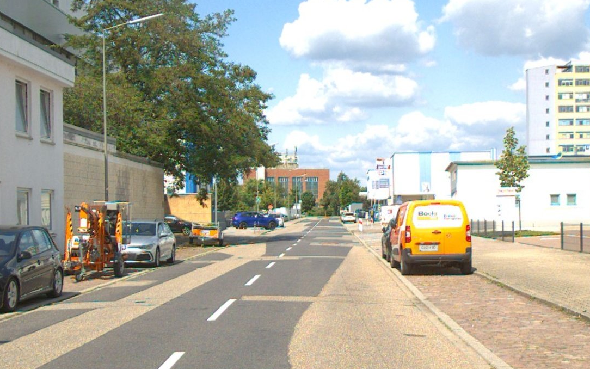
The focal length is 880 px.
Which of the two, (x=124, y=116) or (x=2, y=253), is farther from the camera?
(x=124, y=116)

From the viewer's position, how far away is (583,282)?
17.1 meters

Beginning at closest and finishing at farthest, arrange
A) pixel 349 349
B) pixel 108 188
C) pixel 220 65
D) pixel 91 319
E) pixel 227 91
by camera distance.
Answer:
pixel 349 349 < pixel 91 319 < pixel 108 188 < pixel 227 91 < pixel 220 65

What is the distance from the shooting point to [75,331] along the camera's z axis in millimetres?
12853

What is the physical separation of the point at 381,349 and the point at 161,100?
126 ft

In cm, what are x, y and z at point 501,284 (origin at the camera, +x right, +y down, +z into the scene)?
(442, 204, 1862)

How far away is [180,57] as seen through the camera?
2087 inches

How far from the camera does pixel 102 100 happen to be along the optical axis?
39.9 m

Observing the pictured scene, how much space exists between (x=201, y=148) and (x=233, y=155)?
6.43ft

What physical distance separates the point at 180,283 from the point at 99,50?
28.5m

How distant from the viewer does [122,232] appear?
24.9 metres

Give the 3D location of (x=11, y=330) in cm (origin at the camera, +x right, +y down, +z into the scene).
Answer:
(-432, 212, 1344)

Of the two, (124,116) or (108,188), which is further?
(124,116)

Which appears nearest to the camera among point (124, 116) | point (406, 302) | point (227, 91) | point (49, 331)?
point (49, 331)

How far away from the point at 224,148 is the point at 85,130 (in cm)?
911

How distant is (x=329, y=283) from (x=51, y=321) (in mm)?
7250

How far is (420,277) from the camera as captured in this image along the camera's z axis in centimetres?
2116

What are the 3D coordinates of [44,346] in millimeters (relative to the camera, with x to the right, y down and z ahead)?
(-3256, 2003, 11442)

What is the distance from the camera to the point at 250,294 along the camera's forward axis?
55.4ft

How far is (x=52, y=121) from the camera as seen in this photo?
2894 cm

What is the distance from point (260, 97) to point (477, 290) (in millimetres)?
33150

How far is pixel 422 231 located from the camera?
2207 cm
